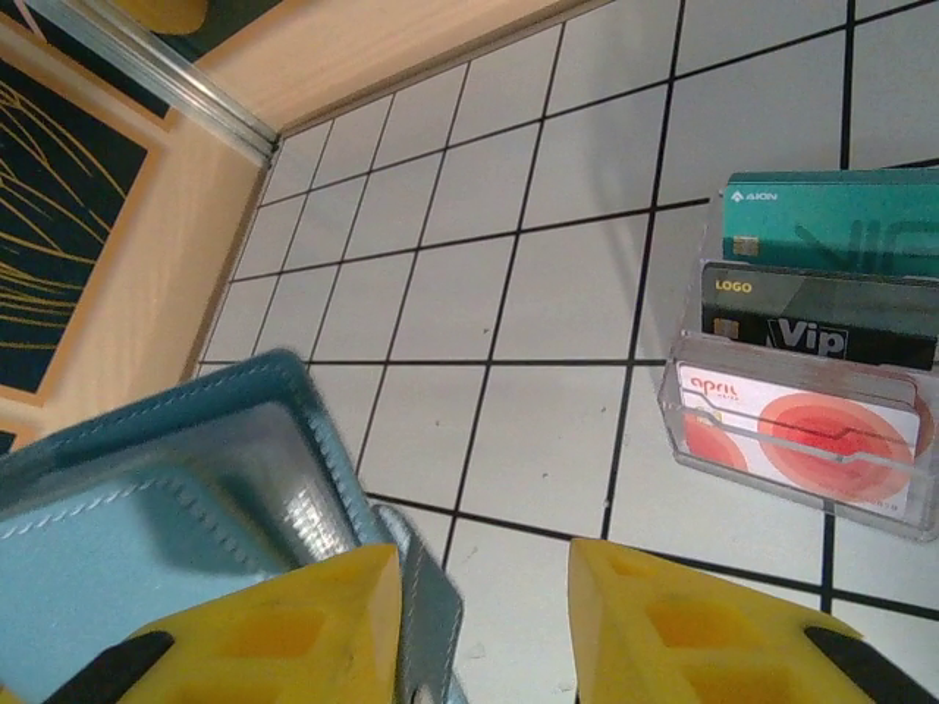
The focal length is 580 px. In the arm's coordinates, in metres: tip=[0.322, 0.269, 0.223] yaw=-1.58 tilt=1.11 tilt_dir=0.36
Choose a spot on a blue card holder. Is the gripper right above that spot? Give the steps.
Blue card holder: at (210, 487)
Going straight down, the gripper lands at: (777, 641)
Error right in the picture ≈ -0.025 m
Error up in the picture ≈ 0.010 m
Picture right, in the arm's axes = (cos(yaw), sin(yaw)) = (cos(-1.58), sin(-1.58)) = (-0.009, -1.000)
Picture up, in the arm's axes = (-sin(yaw), cos(yaw)) = (1.000, -0.009)
Move = error right · picture right + error up · picture up = -0.025 · (-0.009, -1.000) + 0.010 · (1.000, -0.009) = (0.010, 0.025) m
Target = tip + move = (0.322, 0.269) + (0.010, 0.025) = (0.332, 0.294) m
Distance to move = √(0.010² + 0.025²) = 0.027 m
Lined up (within 0.02 m)? 0.027 ≥ 0.02, so no
